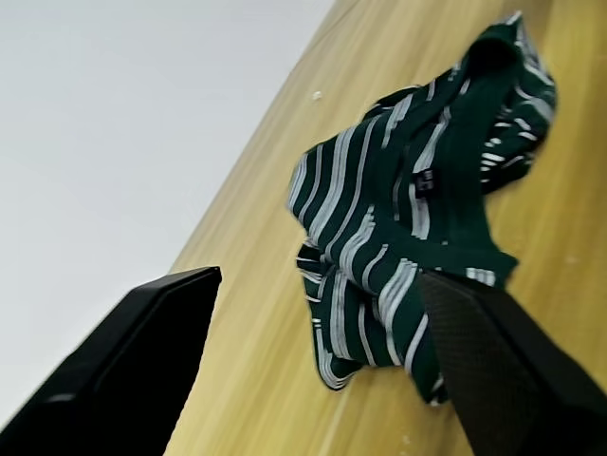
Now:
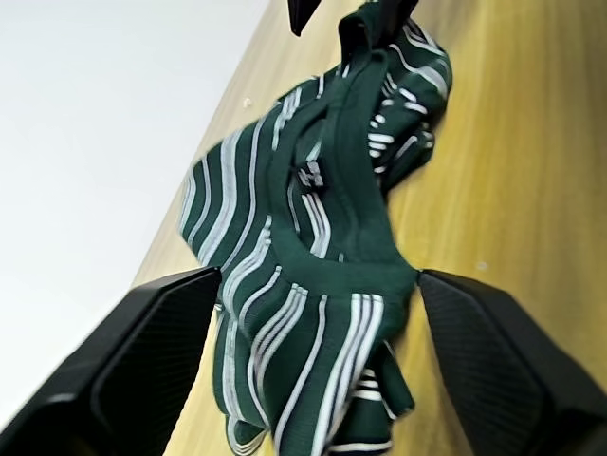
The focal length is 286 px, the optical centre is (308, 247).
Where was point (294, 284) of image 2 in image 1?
[403, 258]
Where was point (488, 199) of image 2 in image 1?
[581, 210]
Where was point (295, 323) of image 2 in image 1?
[409, 286]
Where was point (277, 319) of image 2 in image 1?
[394, 282]
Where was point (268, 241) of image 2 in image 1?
[373, 224]
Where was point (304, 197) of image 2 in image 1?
[413, 189]
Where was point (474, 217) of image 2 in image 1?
[567, 222]
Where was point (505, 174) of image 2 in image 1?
[596, 192]
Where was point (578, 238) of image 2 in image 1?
out of view
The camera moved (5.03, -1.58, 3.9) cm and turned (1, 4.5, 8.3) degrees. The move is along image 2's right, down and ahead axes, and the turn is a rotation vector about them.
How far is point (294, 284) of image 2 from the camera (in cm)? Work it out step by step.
Same point in image 1: (403, 258)
Lens distortion: small
Without the rotation = (403, 258) rotated by (-1, -4.5, -8.3) degrees = (380, 251)
Shift in x = 380 - 294 = 86 px
Pixels from centre = 380 - 308 = 72 px
Depth = (focal length × move right - pixels from centre × move ahead) / shift = (286 × 5.03 - 72 × 3.9) / 86 = (1438.58 - 280.8) / 86 = 1157.78 / 86 = 13.5 cm
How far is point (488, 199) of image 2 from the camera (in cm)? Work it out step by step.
Same point in image 1: (581, 210)
Lens distortion: small
Without the rotation = (581, 210) rotated by (-1, -4.5, -8.3) degrees = (533, 183)
Shift in x = 533 - 488 = 45 px
Pixels from centre = 533 - 308 = 225 px
Depth = (focal length × move right - pixels from centre × move ahead) / shift = (286 × 5.03 - 225 × 3.9) / 45 = (1438.58 - 877.5) / 45 = 561.08 / 45 = 12.5 cm
